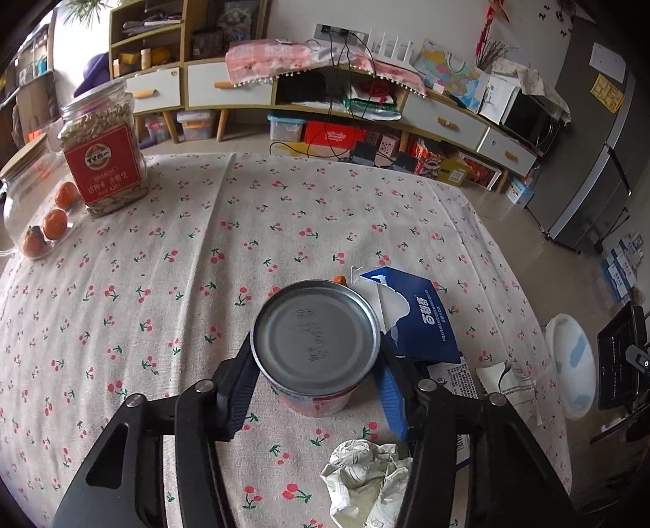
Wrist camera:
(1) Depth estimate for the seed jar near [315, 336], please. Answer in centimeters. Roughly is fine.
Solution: ~9 cm.
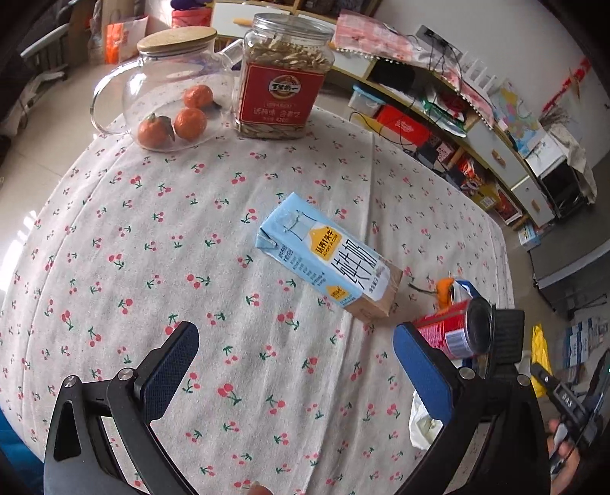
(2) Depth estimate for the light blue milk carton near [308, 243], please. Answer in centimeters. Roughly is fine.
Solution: ~17 cm.
